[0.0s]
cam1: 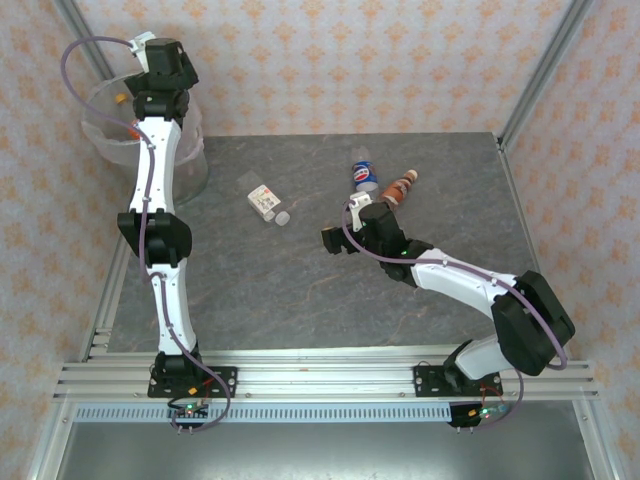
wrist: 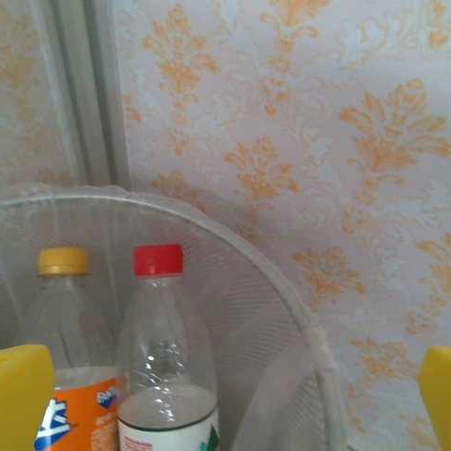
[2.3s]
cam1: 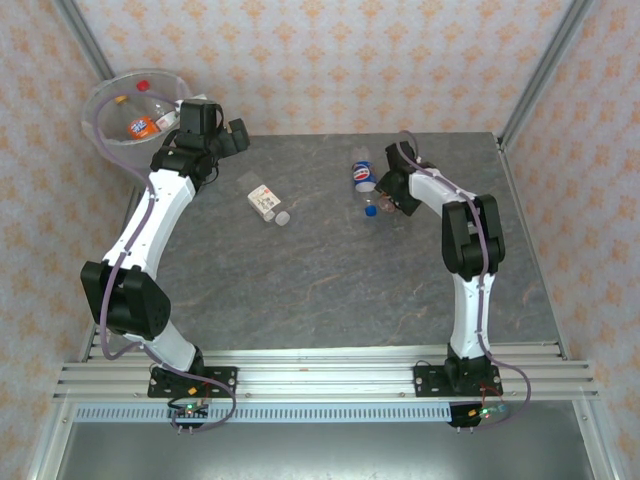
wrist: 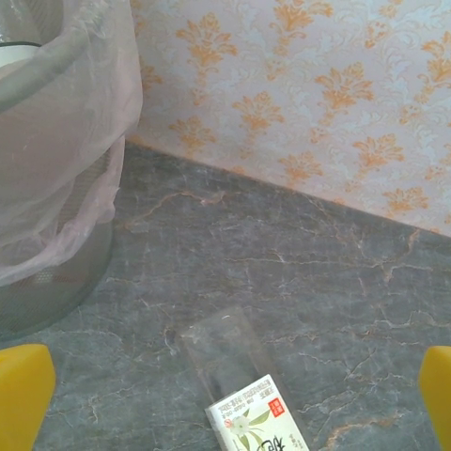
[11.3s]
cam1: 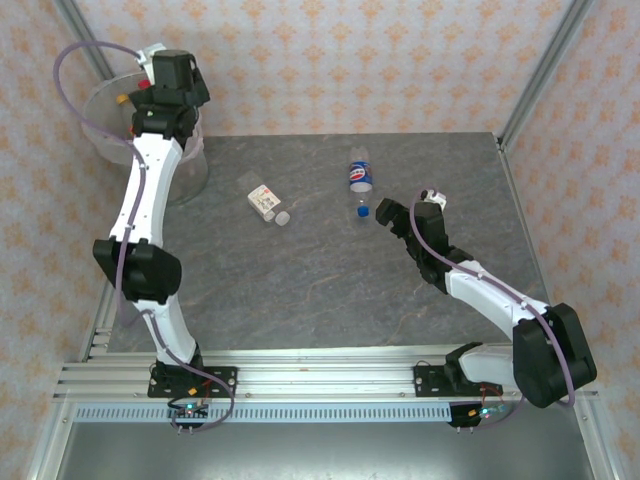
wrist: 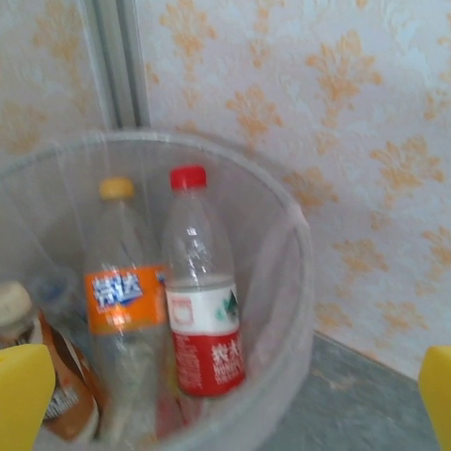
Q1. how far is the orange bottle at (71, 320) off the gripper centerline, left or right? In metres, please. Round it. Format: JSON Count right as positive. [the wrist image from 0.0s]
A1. {"right_m": -0.10}

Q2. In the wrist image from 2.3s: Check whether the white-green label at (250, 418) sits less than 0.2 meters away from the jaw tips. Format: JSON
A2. {"result": false}

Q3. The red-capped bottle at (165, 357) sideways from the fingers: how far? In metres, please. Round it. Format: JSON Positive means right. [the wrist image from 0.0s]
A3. {"right_m": -0.04}

